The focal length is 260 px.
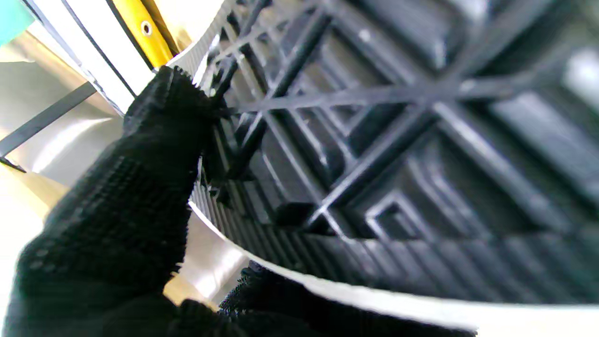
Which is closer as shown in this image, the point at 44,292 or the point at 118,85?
the point at 44,292

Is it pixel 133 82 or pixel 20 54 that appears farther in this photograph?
pixel 20 54

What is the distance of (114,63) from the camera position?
0.159 m

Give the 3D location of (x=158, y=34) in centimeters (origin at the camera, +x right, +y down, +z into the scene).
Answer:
(-9.2, -8.7, 16.8)

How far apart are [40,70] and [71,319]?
0.708m

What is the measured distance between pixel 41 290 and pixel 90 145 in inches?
22.61

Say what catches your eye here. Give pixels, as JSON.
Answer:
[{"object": "tread", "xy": [384, 153]}]

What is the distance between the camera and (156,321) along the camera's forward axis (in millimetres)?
49

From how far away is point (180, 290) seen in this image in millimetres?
417

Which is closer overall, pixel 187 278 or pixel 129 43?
pixel 129 43

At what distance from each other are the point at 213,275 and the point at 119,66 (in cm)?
38.3

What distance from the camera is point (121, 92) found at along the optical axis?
0.172 metres

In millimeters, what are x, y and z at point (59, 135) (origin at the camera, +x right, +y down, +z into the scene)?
(-464, -64, 483)

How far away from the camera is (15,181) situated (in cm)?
44.8

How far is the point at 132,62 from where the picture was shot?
161 millimetres

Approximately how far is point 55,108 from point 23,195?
1.139ft

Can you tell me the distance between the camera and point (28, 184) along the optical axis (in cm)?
45.2

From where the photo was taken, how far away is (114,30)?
14.7cm
